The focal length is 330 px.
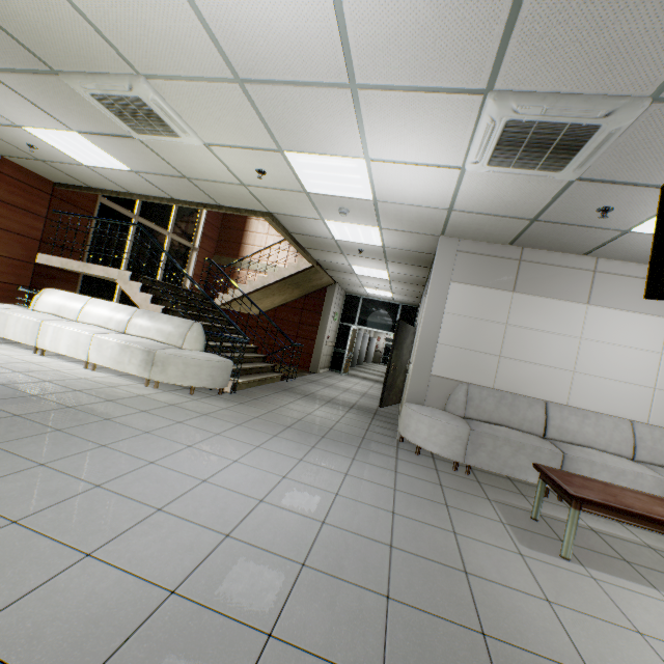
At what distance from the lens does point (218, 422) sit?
412 centimetres

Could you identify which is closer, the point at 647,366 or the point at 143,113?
the point at 143,113

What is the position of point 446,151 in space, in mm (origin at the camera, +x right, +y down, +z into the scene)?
(1089, -1710, 3154)

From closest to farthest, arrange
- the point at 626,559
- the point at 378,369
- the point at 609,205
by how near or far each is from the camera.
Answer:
the point at 626,559 < the point at 609,205 < the point at 378,369

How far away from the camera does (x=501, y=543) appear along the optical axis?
2.70m

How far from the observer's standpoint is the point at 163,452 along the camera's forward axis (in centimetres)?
298

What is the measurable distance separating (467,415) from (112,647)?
14.7ft

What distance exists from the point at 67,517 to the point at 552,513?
4.33 meters

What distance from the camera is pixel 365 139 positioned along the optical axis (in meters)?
3.26

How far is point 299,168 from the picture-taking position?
4105mm

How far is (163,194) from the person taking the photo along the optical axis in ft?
20.5

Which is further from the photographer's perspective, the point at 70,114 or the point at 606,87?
the point at 70,114

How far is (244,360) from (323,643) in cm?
636

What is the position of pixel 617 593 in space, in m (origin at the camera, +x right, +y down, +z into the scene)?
(2.02, 1.85, 2.34)

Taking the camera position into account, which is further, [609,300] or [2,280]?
[2,280]

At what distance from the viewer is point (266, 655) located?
1.37 meters

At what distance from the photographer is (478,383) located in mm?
5055

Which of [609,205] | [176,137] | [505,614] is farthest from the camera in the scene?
[176,137]

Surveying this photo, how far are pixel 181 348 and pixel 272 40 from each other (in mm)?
4633

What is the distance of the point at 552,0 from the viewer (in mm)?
1727

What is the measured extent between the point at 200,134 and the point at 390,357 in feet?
18.0

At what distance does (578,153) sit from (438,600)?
340 centimetres

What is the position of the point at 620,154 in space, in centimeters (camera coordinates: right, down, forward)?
(234, -144, 269)
